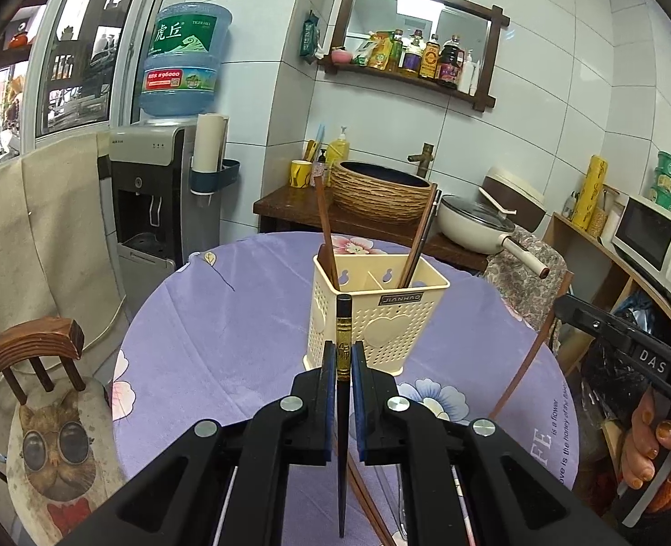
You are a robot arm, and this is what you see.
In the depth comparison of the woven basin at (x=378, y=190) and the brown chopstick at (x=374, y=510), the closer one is the brown chopstick.
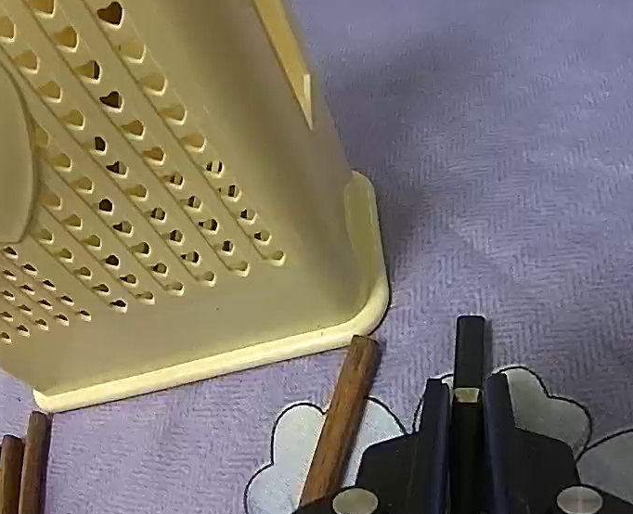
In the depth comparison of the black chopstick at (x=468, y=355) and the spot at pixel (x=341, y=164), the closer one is the black chopstick at (x=468, y=355).
